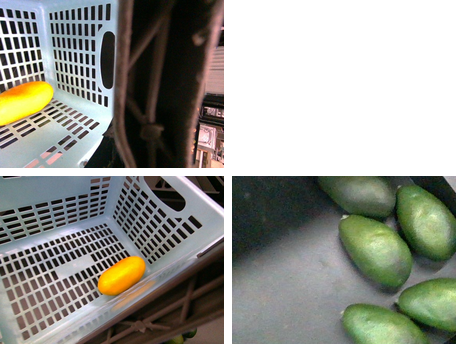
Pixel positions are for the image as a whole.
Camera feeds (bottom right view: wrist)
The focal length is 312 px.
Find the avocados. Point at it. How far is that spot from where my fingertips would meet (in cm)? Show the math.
Where the fingertips would meet: pixel (356, 301), depth: about 10.0 cm
Avocados: pixel (376, 249), depth: about 32.6 cm
Ahead = object depth - fingertip depth = 32.6 - 10.0 = 22.6 cm
Right of the fingertips: about 3.9 cm
Down from the fingertips: about -0.3 cm
Distance = sqrt(ahead^2 + right^2 + down^2) = sqrt(22.6^2 + 3.9^2 + (-0.3)^2) = 22.9 cm
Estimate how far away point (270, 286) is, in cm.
37.2
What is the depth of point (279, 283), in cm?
37.3
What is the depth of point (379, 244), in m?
0.327
